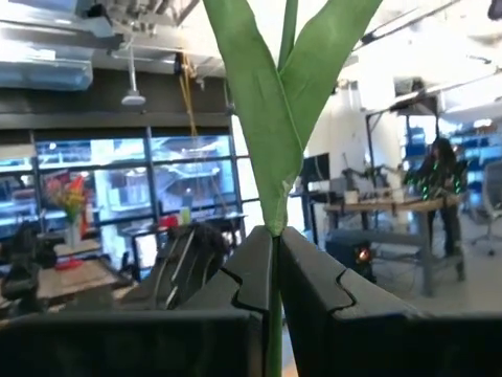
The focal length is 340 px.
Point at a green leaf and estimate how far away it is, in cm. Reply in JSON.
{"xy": [256, 88], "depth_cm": 10.8}
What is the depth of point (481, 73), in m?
4.32
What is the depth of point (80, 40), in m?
3.02
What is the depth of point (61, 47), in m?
3.15
